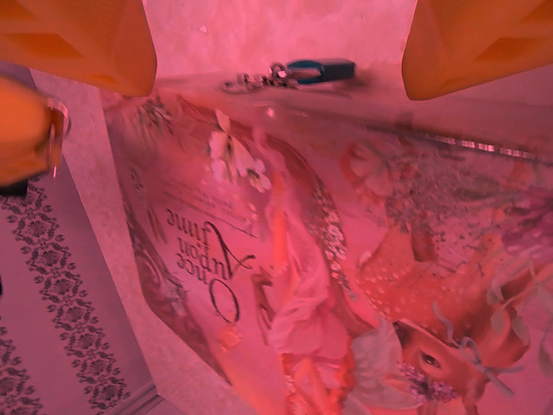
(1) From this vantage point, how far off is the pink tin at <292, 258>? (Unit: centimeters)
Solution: 13.3 cm
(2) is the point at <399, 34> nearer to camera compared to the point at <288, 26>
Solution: Yes
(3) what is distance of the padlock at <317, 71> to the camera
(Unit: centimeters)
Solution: 15.0 cm
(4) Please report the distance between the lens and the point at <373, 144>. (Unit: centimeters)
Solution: 9.4 cm
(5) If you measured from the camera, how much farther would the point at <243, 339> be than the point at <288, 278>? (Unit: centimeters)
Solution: 4.3 cm
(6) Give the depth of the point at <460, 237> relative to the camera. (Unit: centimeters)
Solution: 8.5 cm
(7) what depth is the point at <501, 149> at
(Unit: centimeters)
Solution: 7.3 cm
